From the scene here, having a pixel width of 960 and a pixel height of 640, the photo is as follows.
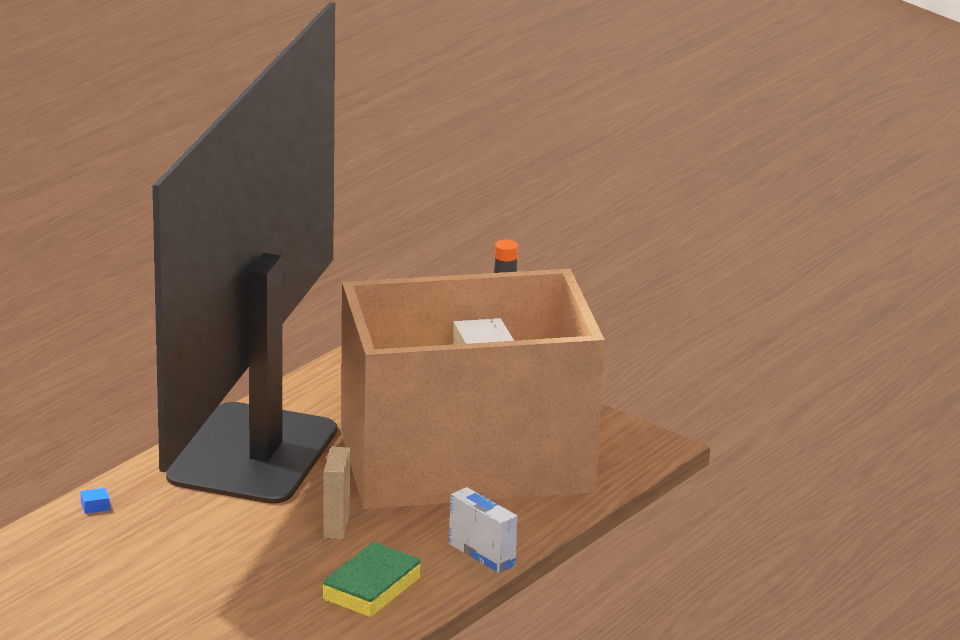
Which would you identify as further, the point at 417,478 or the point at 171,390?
the point at 417,478

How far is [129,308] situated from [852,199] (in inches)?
62.57

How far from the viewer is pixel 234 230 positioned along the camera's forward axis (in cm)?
360.1

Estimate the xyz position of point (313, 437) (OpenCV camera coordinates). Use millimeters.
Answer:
(-217, 153, 3848)

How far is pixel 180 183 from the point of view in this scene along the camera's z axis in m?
3.393

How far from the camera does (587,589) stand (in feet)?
16.037

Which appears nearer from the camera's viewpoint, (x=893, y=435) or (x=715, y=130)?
(x=893, y=435)

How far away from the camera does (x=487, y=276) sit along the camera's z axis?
381.0cm

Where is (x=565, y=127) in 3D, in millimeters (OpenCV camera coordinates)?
(191, -429, 6575)

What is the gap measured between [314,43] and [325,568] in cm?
68.8

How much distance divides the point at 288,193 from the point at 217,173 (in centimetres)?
28.1

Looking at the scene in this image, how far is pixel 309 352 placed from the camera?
5.597 meters

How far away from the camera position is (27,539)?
11.890ft

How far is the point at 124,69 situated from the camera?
22.295 feet

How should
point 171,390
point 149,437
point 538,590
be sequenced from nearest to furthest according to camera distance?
1. point 171,390
2. point 538,590
3. point 149,437

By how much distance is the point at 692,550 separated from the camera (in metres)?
5.006

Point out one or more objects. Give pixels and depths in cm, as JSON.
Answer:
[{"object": "block", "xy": [95, 500], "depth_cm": 367.8}, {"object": "box", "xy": [483, 530], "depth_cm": 358.2}]

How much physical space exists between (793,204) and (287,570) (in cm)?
287.1
